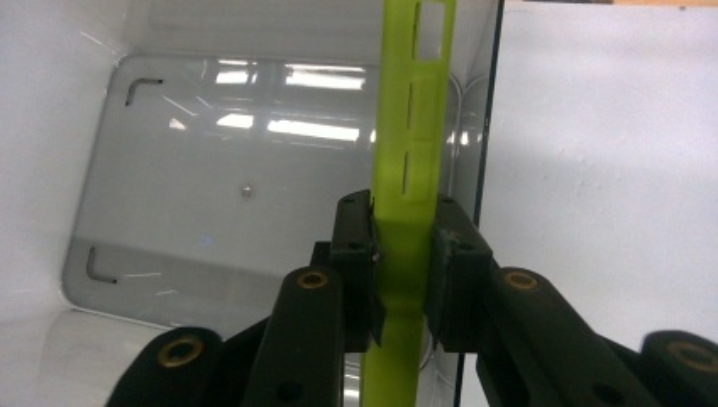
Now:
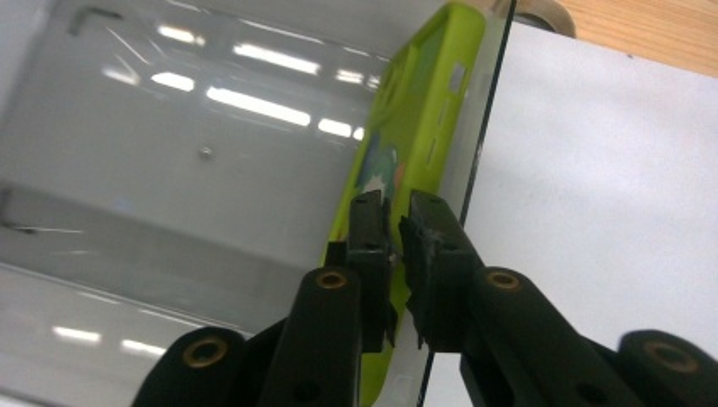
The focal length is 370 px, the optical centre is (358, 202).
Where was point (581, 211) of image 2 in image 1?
[646, 192]
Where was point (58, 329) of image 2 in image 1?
hidden
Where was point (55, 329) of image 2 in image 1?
hidden
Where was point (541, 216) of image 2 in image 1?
[598, 204]
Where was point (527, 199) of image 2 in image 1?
[579, 188]
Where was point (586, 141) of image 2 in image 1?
[641, 114]
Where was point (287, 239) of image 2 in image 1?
hidden
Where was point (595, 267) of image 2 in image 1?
[673, 252]
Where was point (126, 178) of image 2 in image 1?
[185, 224]
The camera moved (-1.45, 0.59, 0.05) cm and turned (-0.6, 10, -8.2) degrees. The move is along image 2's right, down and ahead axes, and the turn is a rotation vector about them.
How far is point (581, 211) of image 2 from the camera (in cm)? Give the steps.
Match in image 1: (646, 192)
Lens distortion: small
With the camera's turn undone = (646, 192) rotated by (0.6, -10, 8.2) degrees = (553, 222)
Disparity in x = 553 − 581 = -28 px
Pixels from centre = 553 − 358 = 195 px
Depth = (focal length × move right − pixels from centre × move ahead) / disparity = (370 × (-1.45) − 195 × 0.05) / (-28) = (-536.5 − 9.75) / (-28) = -546.25 / (-28) = 19.5 cm
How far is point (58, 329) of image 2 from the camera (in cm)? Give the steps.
Match in image 1: hidden, so can't triangulate
Estimated depth ≈ 18.5 cm
